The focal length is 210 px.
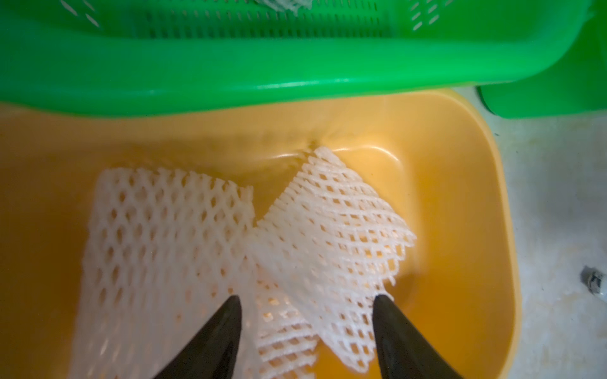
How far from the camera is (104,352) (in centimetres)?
9.6

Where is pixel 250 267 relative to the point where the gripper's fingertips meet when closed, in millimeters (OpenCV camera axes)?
(-30, -10, 19)

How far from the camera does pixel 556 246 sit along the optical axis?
0.25 m

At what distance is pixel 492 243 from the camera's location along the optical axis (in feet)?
0.43

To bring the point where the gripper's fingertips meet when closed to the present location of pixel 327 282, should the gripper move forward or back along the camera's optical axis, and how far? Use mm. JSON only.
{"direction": "forward", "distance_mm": 29}

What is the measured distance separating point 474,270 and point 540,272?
17.9 centimetres

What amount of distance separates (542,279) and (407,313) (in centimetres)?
19.3

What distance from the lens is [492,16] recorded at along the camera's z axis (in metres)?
0.13

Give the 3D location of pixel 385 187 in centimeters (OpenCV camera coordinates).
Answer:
(6.4, 0.0, 17.4)

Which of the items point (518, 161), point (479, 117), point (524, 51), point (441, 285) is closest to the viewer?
point (524, 51)

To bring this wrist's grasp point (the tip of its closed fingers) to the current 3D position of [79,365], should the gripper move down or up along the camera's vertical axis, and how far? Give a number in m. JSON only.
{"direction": "down", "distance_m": 0.024}

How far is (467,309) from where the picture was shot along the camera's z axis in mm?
143

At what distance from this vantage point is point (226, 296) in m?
0.11

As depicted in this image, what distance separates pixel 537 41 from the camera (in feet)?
0.31

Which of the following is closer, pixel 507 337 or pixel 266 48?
pixel 266 48

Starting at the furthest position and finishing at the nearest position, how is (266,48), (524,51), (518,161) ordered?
(518,161), (524,51), (266,48)

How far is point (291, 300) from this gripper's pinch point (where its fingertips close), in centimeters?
2.6

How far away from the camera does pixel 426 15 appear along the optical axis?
0.16 meters

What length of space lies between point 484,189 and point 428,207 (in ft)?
0.13

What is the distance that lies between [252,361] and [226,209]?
7.2 centimetres

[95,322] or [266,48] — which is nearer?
[266,48]

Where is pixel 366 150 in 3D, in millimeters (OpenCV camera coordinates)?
(47, -27, 170)

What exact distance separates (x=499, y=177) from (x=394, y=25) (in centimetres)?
14.0

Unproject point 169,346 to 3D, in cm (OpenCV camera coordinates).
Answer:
(-6.4, 6.9, 9.9)

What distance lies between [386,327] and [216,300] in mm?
79

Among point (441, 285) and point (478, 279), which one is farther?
point (441, 285)

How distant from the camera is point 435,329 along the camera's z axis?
15.1 centimetres
